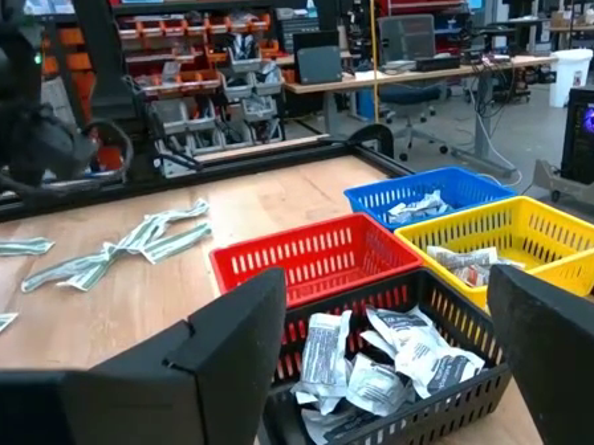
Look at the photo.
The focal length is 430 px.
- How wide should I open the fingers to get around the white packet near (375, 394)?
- The real width of the white packet near (375, 394) is roughly 3.3 centimetres.
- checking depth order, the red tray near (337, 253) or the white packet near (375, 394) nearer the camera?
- Looking at the red tray near (337, 253) and the white packet near (375, 394), the camera sits closer to the white packet.
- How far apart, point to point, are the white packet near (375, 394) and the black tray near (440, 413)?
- A straight line from the white packet near (375, 394) to the black tray near (440, 413) would be 3.8 centimetres long.
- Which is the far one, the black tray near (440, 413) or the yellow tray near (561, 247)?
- When the black tray near (440, 413) and the yellow tray near (561, 247) are compared by camera distance, the farther is the yellow tray.
